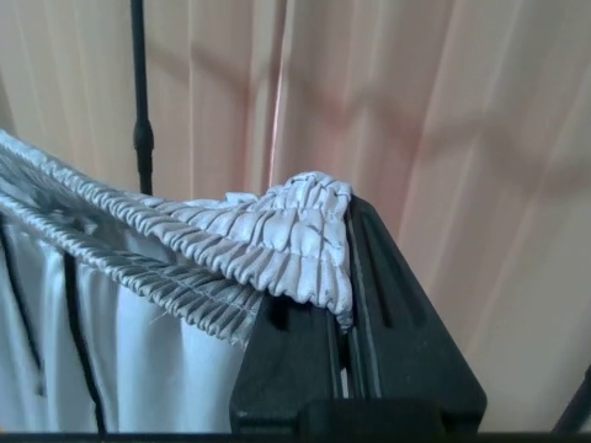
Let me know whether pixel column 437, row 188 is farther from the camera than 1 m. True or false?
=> false
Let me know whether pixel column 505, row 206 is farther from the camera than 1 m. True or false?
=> false
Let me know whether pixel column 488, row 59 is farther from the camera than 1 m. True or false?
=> false
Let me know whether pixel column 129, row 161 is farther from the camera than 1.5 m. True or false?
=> false
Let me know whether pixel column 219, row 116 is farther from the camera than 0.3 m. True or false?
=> true
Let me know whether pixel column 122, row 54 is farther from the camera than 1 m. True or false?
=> false
